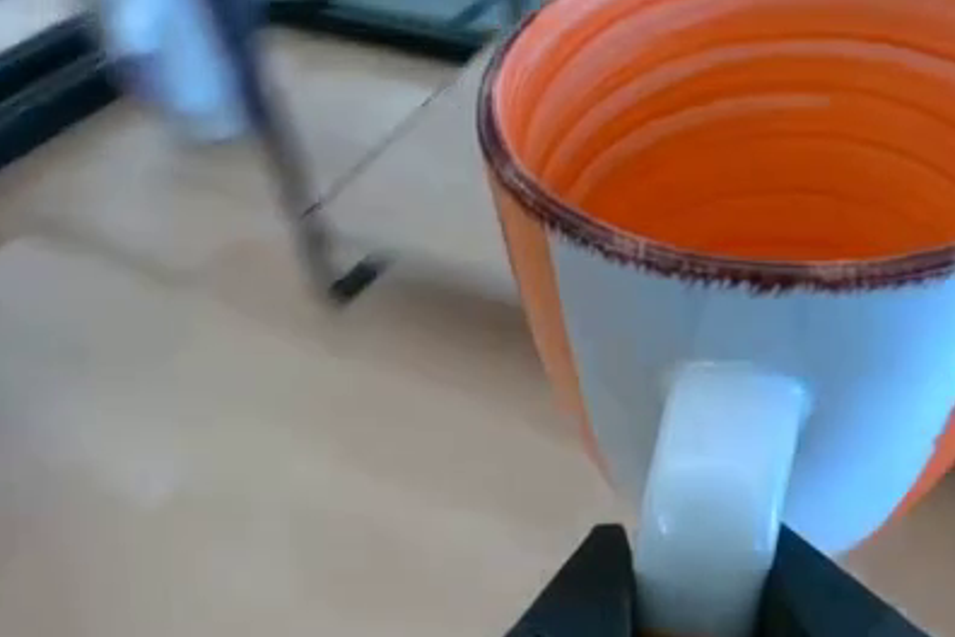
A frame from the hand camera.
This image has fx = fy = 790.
Suppose the picture is rotated 270 degrees counterclockwise. Is the white handle near (734, 413) then in the top or bottom half?

bottom

Would the white handle near (734, 413) get closer to the centre if the camera's view shifted right?

yes

